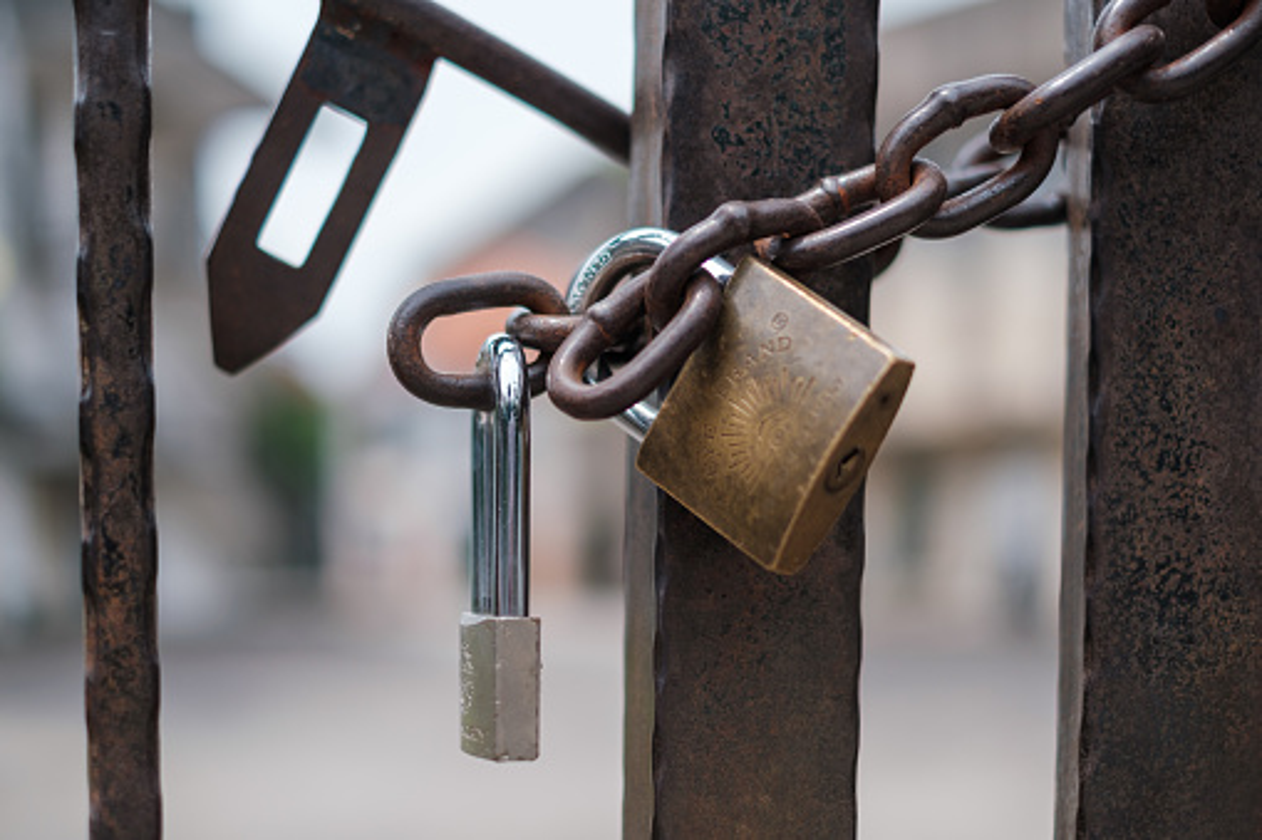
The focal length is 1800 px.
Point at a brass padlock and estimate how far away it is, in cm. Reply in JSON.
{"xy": [774, 417], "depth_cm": 36.0}
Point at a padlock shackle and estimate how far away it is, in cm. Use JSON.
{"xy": [502, 486], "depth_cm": 39.4}
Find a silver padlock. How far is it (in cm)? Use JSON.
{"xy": [502, 573], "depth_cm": 39.5}
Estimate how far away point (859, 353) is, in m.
0.35
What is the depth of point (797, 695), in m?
0.40
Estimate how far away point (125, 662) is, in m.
0.41
